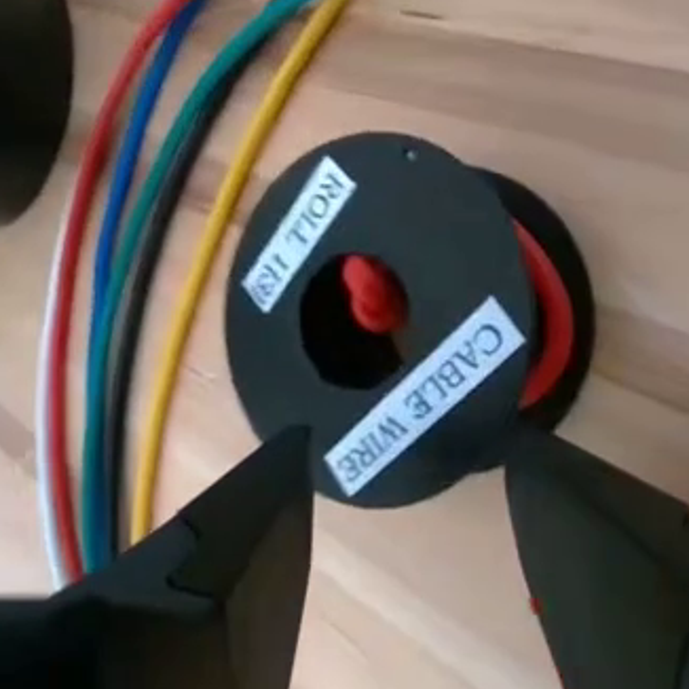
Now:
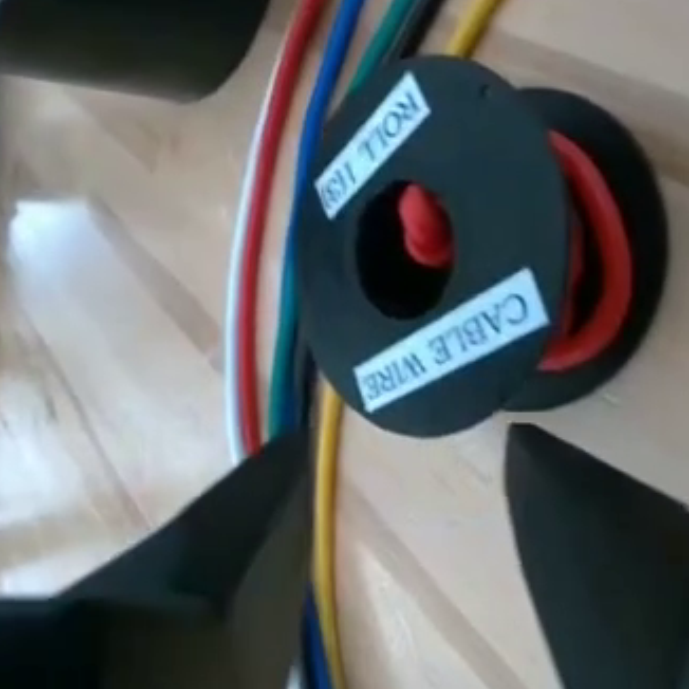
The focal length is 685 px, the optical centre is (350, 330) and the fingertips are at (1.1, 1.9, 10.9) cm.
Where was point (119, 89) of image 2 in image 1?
out of view
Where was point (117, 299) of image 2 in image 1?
out of view
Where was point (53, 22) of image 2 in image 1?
out of view
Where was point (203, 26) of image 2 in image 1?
[4, 161]
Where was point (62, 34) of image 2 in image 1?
out of view
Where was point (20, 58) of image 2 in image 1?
out of view
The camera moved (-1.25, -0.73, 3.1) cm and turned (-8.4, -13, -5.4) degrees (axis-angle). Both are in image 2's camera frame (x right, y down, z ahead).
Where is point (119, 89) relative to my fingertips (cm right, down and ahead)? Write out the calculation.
Match in image 1: out of view, so can't triangulate
Estimated depth ≈ 22.2 cm
Right of the camera = (x - centre x) · depth / focal length = (119 - 350) · 22.2 / 685 = -7.5 cm
Down from the camera = (y - centre y) · depth / focal length = (89 - 330) · 22.2 / 685 = -7.8 cm
From the fingertips = (right, down, depth) - fingertips = (-7.5, -7.8, 22.2) - (1.1, 1.9, 10.9) = (-8.6, -9.7, 11.3) cm
Would the fingertips close on that exact spot? no
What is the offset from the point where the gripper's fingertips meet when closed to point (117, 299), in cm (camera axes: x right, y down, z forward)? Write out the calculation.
Match in image 1: out of view, so can't triangulate
Estimated depth ≈ 29.9 cm
Right of the camera = (x - centre x) · depth / focal length = (117 - 350) · 29.9 / 685 = -10.2 cm
Down from the camera = (y - centre y) · depth / focal length = (299 - 330) · 29.9 / 685 = -1.4 cm
From the fingertips = (right, down, depth) - fingertips = (-10.2, -1.4, 29.9) - (1.1, 1.9, 10.9) = (-11.3, -3.3, 19.0) cm
Would the fingertips close on that exact spot? no
